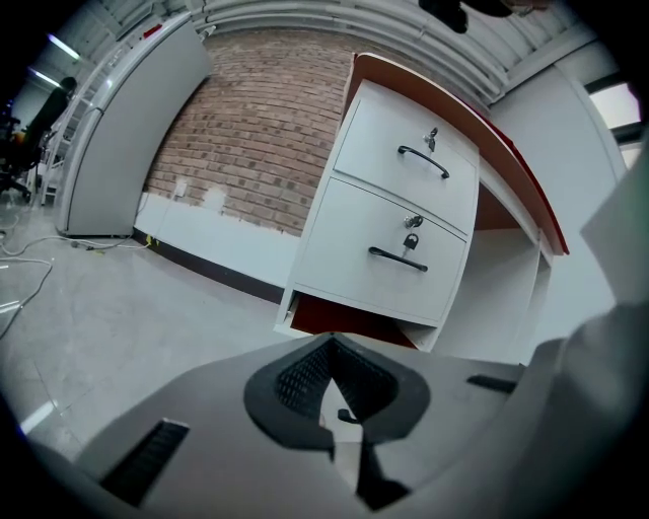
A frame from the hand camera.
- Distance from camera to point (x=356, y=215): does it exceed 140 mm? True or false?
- True.
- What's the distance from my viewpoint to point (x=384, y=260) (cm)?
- 23.8 cm.
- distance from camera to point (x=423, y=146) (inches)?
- 8.9 in.
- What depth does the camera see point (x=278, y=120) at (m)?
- 0.710 m.
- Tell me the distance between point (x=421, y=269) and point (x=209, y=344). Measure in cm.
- 55.5 cm.
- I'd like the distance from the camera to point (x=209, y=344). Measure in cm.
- 34.1 cm.
